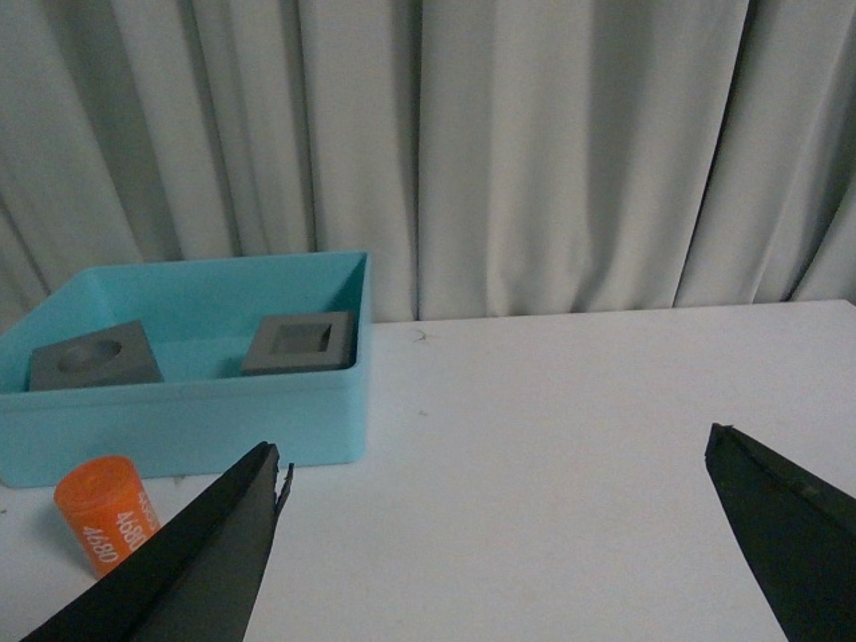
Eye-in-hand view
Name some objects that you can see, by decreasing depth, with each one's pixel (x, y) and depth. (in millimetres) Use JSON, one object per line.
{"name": "dark gray block", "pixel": [320, 341], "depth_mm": 485}
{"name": "dark gray block", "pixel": [118, 355], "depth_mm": 462}
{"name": "orange cylinder", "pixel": [104, 502], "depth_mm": 327}

